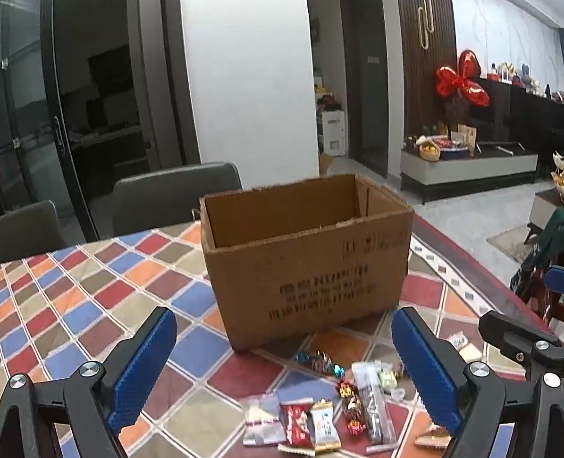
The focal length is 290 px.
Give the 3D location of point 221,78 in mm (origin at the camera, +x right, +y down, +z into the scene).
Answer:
(-278, -685, 1176)

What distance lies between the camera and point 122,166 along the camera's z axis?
2.960m

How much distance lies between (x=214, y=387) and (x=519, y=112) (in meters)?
3.764

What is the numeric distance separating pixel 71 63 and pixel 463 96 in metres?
4.198

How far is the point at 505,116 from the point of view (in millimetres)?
2293

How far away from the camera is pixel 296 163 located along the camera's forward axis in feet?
4.786

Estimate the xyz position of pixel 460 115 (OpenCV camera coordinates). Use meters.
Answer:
(1.662, -1.061, 2.179)

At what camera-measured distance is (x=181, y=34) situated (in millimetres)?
1029

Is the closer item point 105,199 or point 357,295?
point 357,295

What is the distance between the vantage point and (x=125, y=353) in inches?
3.08

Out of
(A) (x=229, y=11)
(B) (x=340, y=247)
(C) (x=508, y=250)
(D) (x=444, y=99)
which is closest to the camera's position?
(B) (x=340, y=247)

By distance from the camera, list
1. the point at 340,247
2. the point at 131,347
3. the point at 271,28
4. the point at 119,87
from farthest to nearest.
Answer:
1. the point at 119,87
2. the point at 271,28
3. the point at 340,247
4. the point at 131,347

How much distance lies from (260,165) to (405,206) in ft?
3.839

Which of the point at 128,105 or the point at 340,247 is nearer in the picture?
the point at 340,247

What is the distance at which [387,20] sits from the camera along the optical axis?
2001 mm

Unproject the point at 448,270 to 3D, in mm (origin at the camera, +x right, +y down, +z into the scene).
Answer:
(276, 68, 423)

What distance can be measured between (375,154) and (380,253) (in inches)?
119.72

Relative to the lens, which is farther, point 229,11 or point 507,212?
point 507,212

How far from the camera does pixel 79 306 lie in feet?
1.364

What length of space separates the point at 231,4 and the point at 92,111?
272.2 cm

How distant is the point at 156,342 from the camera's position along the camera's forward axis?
0.093 meters

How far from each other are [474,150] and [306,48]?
2.002 meters

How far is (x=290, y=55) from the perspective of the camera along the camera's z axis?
1.195 m
